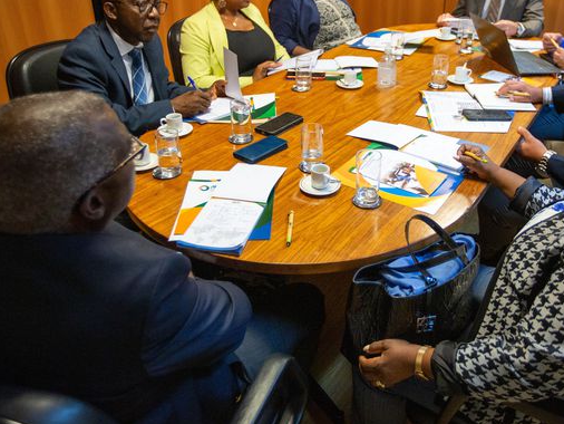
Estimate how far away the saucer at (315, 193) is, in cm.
135.5
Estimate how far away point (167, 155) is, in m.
1.465
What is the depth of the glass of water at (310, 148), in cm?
151.8
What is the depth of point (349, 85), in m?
2.184
